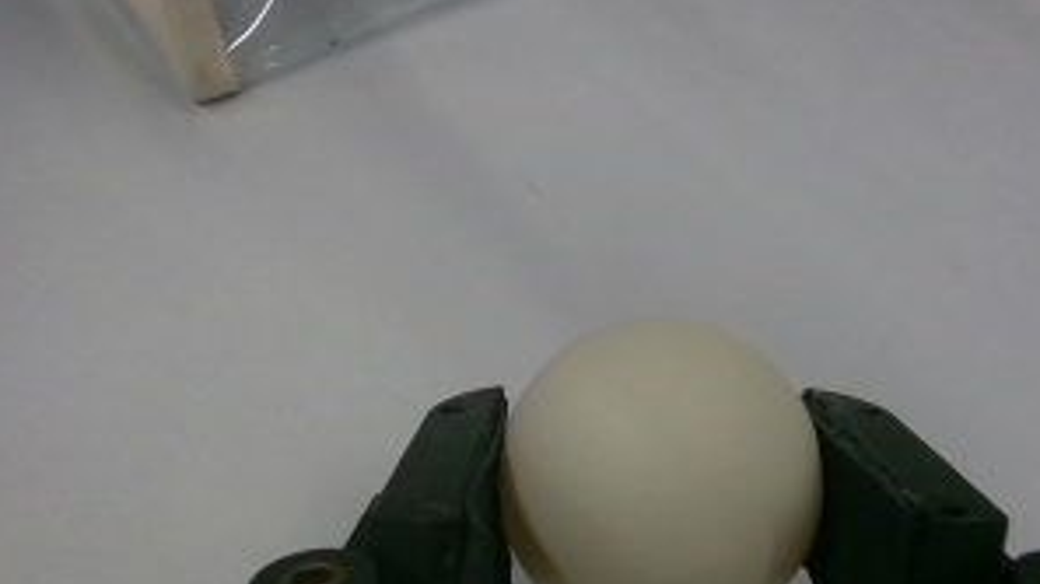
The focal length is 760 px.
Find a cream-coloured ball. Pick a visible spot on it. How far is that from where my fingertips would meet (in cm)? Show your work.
Where the fingertips would meet: at (650, 449), depth ≈ 11.2 cm
Cream-coloured ball: at (660, 487), depth ≈ 6.8 cm
Forward = object depth − fingertip depth = 6.8 − 11.2 = -4.4 cm
Right of the fingertips ≈ -0.3 cm
Down from the fingertips ≈ 0.1 cm
Straight-line distance = √(forward² + right² + down²) = √((-4.4)² + (-0.3)² + 0.1²) = 4.4 cm
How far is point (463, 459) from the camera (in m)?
0.077
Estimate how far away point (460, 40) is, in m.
0.187
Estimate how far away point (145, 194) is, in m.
0.162
